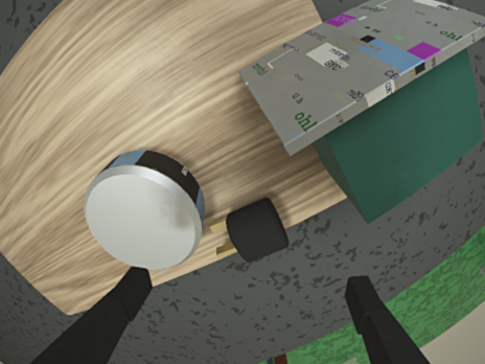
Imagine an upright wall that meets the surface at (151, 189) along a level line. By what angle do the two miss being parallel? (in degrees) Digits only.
90
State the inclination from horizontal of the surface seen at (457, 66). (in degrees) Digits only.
0
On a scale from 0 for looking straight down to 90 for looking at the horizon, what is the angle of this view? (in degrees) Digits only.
27
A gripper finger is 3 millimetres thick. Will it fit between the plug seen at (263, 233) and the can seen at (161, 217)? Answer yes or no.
yes
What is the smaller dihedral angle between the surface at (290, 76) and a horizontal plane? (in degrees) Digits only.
72
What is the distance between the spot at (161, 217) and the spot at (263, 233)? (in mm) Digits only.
66
